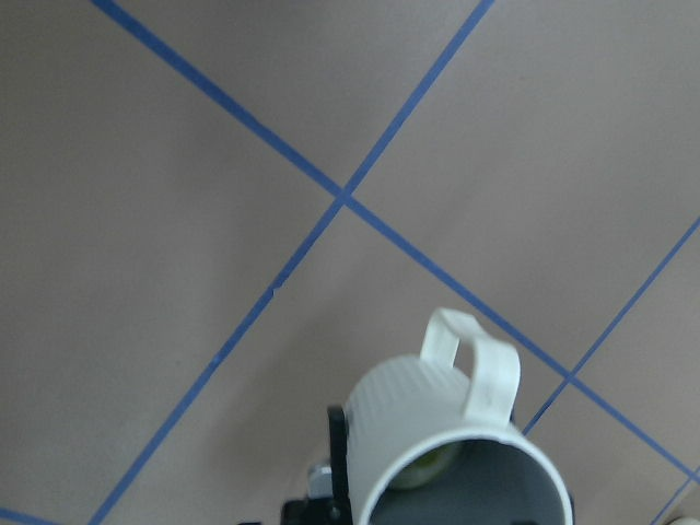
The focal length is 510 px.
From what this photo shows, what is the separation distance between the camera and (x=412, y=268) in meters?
0.50

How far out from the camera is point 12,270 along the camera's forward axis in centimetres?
37.9

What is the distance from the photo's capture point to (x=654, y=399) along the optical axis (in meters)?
0.72

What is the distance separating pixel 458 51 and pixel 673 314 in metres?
0.47

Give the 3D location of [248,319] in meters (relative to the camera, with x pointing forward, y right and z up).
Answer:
(0.460, -0.092, -0.049)

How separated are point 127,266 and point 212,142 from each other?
0.394ft

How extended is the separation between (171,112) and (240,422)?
29.2 cm

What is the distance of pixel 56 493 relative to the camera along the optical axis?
0.45 m

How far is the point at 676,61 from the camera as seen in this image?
20.72 inches

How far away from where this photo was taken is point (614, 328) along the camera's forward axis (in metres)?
0.64

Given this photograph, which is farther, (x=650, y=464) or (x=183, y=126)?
(x=650, y=464)

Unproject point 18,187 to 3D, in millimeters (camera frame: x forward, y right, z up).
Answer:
(362, -238, 56)

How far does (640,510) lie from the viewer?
0.81 metres

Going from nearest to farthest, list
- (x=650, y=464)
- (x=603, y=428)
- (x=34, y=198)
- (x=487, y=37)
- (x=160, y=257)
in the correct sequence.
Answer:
(x=34, y=198), (x=160, y=257), (x=487, y=37), (x=603, y=428), (x=650, y=464)

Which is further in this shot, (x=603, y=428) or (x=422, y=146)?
(x=603, y=428)

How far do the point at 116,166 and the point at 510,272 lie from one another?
0.39 metres

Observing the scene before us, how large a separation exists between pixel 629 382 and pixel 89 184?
684 mm

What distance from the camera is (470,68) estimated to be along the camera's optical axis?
451 mm

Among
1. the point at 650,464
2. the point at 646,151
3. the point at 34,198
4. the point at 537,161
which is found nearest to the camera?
the point at 34,198

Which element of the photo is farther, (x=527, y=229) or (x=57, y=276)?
(x=527, y=229)

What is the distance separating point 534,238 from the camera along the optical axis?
1.780ft

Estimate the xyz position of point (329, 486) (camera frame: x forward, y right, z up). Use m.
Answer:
(0.261, -0.011, -0.113)

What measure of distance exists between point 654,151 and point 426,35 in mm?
309
